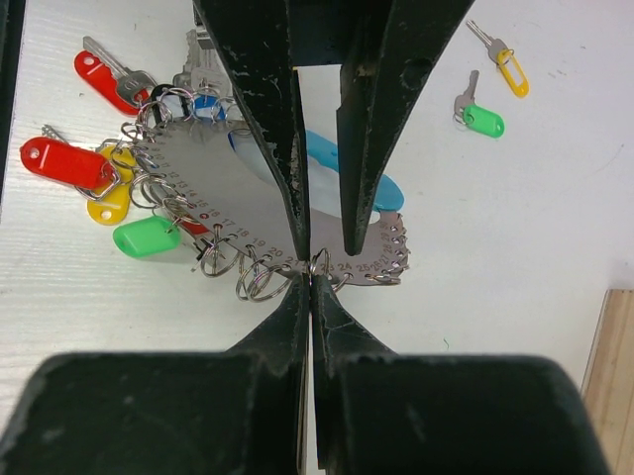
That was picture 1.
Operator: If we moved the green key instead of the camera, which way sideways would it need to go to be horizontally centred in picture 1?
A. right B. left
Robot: A.
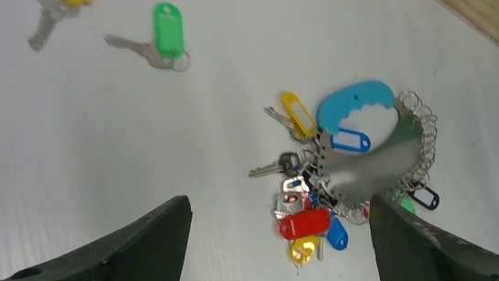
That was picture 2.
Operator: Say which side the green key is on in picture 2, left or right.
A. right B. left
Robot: B.
